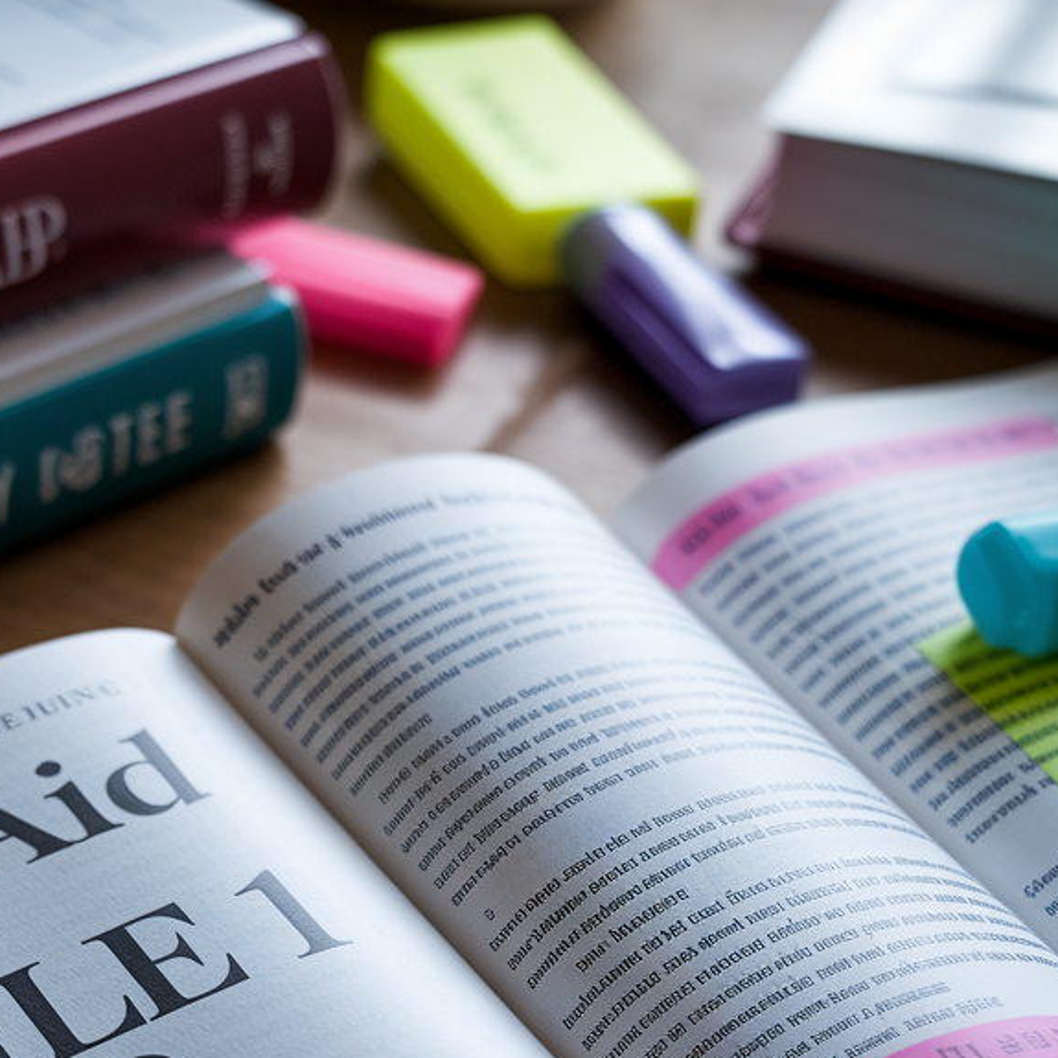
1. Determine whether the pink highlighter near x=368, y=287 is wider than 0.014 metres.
yes
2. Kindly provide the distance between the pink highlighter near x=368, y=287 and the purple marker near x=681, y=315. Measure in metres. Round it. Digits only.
0.07
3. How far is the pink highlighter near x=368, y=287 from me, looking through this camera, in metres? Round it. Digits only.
0.58
